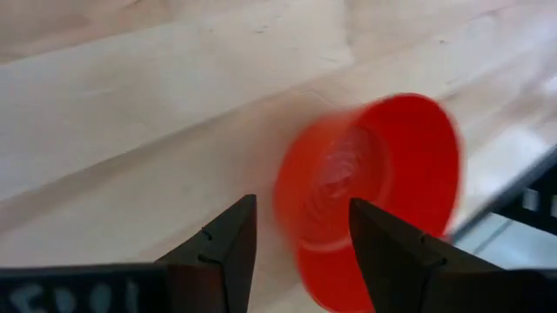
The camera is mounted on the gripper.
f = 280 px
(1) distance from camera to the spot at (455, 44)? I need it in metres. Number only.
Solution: 0.24
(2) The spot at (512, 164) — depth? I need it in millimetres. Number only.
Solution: 376
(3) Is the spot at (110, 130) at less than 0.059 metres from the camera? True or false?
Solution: False.
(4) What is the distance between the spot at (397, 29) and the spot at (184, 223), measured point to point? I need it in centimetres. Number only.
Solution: 19
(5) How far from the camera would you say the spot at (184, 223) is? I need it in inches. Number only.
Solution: 6
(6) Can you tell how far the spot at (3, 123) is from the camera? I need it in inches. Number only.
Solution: 4
